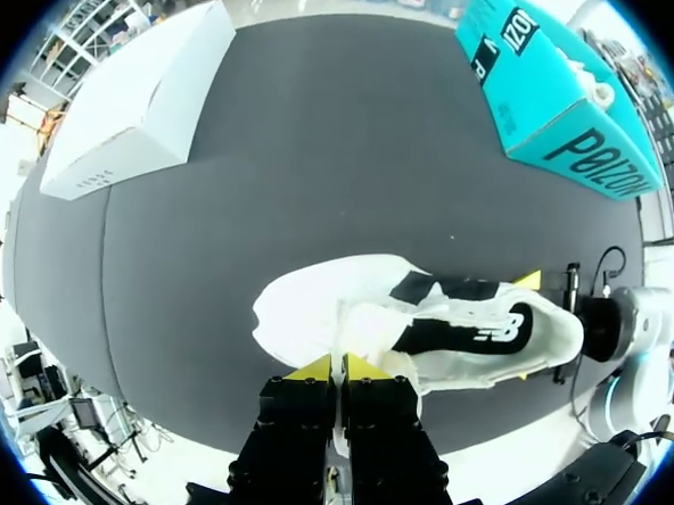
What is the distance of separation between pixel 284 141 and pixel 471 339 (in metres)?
0.284

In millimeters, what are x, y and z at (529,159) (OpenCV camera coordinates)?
(254, -128, 225)

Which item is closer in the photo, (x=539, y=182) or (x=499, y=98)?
(x=499, y=98)

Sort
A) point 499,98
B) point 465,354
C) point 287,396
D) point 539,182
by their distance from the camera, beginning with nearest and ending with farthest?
point 287,396 < point 465,354 < point 499,98 < point 539,182

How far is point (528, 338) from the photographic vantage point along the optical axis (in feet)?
0.602

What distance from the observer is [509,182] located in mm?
237

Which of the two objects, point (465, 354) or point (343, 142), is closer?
point (465, 354)

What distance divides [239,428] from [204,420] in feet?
0.179

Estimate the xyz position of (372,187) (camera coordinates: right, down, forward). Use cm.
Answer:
(3.7, -6.7, 23.9)

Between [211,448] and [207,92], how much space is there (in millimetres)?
516

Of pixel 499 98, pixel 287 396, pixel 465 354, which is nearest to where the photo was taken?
pixel 287 396

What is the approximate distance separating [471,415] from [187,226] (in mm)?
422

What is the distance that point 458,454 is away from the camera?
21.5 cm

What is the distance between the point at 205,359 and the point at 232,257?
0.417ft

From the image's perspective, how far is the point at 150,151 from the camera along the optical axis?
0.198 metres

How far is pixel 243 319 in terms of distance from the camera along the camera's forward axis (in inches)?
9.14

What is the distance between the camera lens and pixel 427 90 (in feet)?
0.810

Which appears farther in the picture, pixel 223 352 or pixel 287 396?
pixel 223 352

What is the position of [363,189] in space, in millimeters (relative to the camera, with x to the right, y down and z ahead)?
(27, -65, 239)

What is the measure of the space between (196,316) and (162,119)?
227 millimetres

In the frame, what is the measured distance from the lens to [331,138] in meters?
0.243

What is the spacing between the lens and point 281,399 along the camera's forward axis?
7.6 centimetres

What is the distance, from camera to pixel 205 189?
0.243 m
